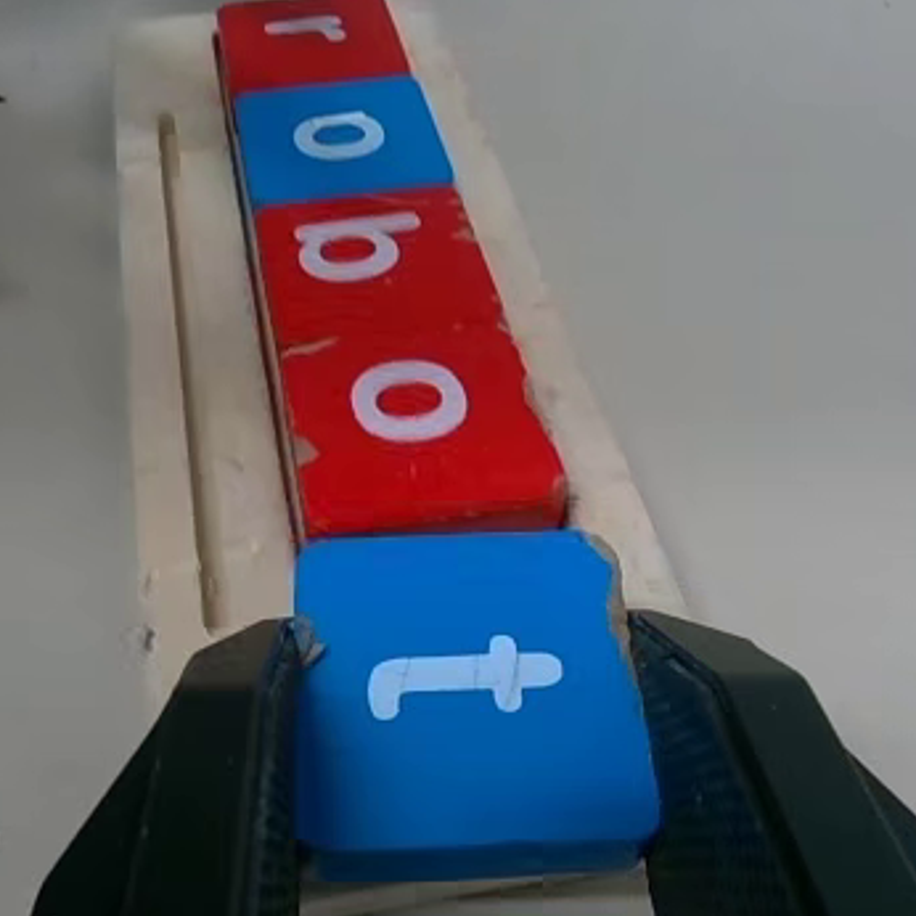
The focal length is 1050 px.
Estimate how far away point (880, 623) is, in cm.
11.7
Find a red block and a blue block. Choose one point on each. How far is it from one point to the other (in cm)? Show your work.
Red block: at (329, 38), depth ≈ 17.9 cm
Blue block: at (469, 716), depth ≈ 8.9 cm
Offset in the image plane ≈ 10.3 cm
Depth offset = 17.9 - 8.9 = 9.0 cm
Straight-line distance = √(offset in the image plane² + depth offset²) = √(10.3² + 9.0²) = 13.7 cm
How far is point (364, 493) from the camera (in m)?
0.119
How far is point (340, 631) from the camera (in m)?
0.095
